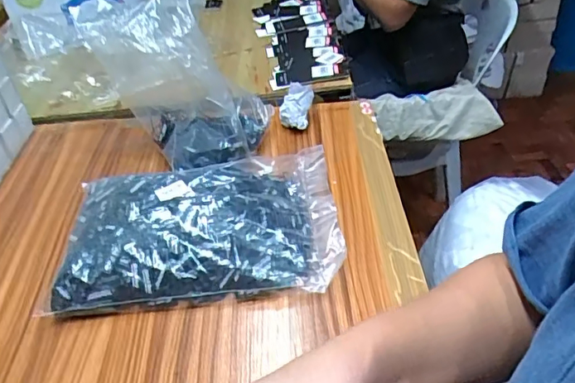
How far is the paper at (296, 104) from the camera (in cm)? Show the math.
Edge pixels: (300, 84), (290, 128)
Actual span ≈ 6.4 cm
Span in pixels = sqrt((300 - 290)^2 + (128 - 84)^2) = 45 px
Focal length ≈ 510 px
Distance from the camera = focal length * actual span / span in pixels = 510 * 6.4 / 45 = 72.5 cm
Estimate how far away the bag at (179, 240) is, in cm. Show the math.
Edge pixels: (53, 280), (347, 250)
Actual span ≈ 30.9 cm
Span in pixels = sqrt((347 - 53)^2 + (280 - 250)^2) = 296 px
Distance from the camera = focal length * actual span / span in pixels = 510 * 30.9 / 296 = 53.2 cm
